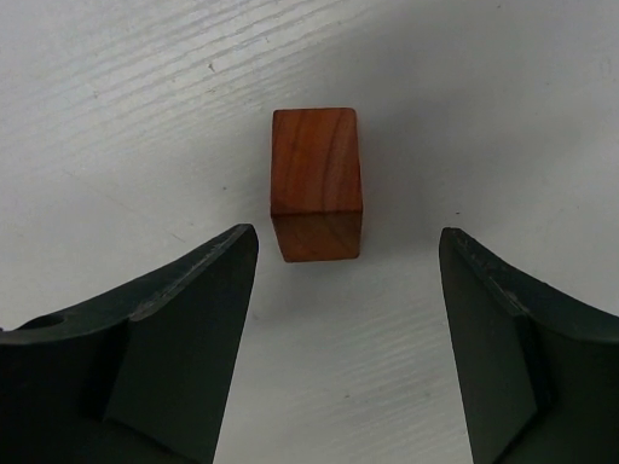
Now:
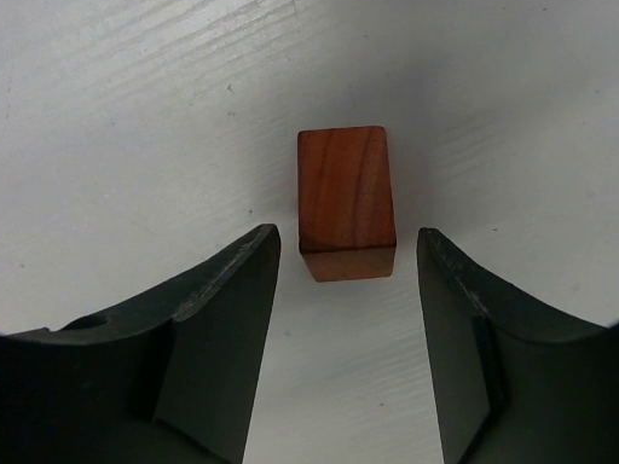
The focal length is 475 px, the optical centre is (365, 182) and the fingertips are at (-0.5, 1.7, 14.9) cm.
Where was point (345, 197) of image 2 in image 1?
[317, 166]
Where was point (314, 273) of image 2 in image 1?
[283, 246]
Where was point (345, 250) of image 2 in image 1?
[313, 215]
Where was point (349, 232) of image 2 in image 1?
[318, 198]
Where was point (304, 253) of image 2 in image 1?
[274, 217]
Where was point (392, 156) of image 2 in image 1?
[362, 135]
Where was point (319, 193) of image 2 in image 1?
[291, 164]
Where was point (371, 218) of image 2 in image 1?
[340, 186]
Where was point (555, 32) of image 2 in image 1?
[509, 27]
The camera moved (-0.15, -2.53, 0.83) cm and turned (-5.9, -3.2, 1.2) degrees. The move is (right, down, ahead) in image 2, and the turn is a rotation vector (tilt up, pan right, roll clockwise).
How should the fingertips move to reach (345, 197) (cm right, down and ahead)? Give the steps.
In image 1: (317, 166)
Lens distortion: small
Corrected for the turn = (317, 166) rotated by (5.9, 3.2, -1.2) degrees = (343, 118)
Disparity in y = 118 - 197 = -79 px
Pixels from centre = 118 - 182 = -64 px
Depth = (focal length × move down - pixels from centre × move ahead) / disparity = (475 × (-2.53) - (-64) × 0.83) / (-79) = (-1201.75 - (-53.12)) / (-79) = -1148.63 / (-79) = 14.5 cm
Right of the camera = (x - centre x) × depth / focal length = (345 - 365) × 14.5 / 475 = -0.6 cm
Down from the camera = (y - centre y) × depth / focal length = (197 - 182) × 14.5 / 475 = 0.5 cm
From the fingertips = (right, down, depth) - fingertips = (-0.6, 0.5, 14.5) - (-0.5, 1.7, 14.9) = (-0.1, -1.2, -0.4) cm
Between the fingers? maybe
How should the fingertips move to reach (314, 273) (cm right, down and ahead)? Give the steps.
In image 1: (283, 246)
Lens distortion: small
Corrected for the turn = (283, 246) rotated by (5.9, 3.2, -1.2) degrees = (312, 198)
Disparity in y = 198 - 273 = -75 px
Pixels from centre = 198 - 182 = 16 px
Depth = (focal length × move down - pixels from centre × move ahead) / disparity = (475 × (-2.53) - 16 × 0.83) / (-75) = (-1201.75 - 13.28) / (-75) = -1215.03 / (-75) = 16.2 cm
Right of the camera = (x - centre x) × depth / focal length = (314 - 365) × 16.2 / 475 = -1.7 cm
Down from the camera = (y - centre y) × depth / focal length = (273 - 182) × 16.2 / 475 = 3.1 cm
From the fingertips = (right, down, depth) - fingertips = (-1.7, 3.1, 16.2) - (-0.5, 1.7, 14.9) = (-1.2, 1.4, 1.3) cm
Between the fingers? maybe
